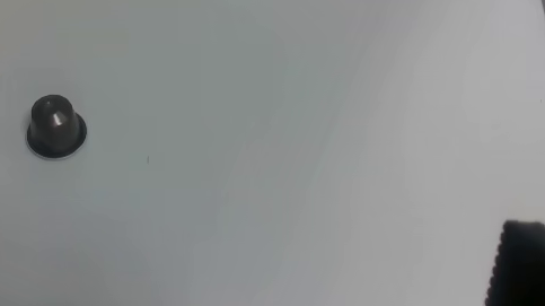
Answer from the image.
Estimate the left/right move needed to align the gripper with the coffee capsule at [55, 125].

Should be 0.079 meters left.

